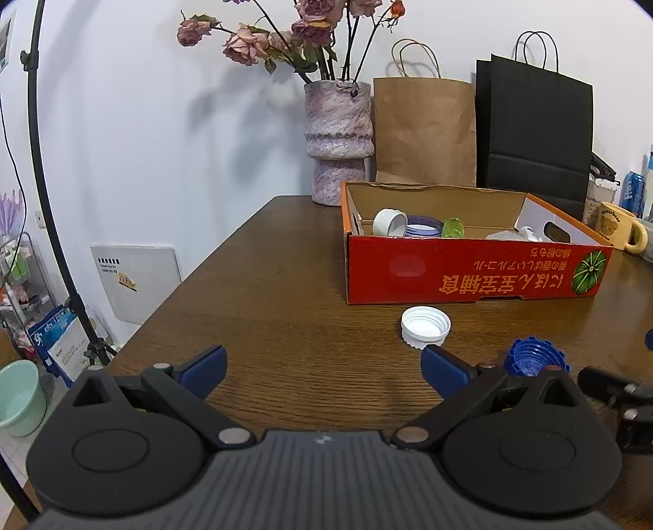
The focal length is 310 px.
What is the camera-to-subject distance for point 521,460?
0.140ft

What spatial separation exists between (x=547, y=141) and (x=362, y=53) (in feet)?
1.372

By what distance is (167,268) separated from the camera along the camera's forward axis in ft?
2.808

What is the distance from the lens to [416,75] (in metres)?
0.523

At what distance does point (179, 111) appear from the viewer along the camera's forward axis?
2.080 ft

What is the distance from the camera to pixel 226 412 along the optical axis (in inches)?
7.06

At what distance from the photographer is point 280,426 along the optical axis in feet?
0.564

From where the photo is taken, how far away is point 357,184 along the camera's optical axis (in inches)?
17.77

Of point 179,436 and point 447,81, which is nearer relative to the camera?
point 179,436

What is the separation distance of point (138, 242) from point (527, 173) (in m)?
1.062

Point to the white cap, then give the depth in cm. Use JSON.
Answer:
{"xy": [425, 327], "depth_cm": 22.8}

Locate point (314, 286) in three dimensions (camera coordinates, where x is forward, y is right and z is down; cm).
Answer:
(31.9, -1.1, 1.5)

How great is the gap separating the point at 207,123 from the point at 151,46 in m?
0.313

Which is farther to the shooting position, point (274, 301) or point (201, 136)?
point (201, 136)

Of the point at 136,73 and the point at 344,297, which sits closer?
the point at 344,297

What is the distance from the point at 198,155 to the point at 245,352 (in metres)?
0.635

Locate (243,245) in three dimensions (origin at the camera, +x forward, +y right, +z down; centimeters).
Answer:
(42.4, -11.7, -3.8)

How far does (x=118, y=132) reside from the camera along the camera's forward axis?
2.215 ft
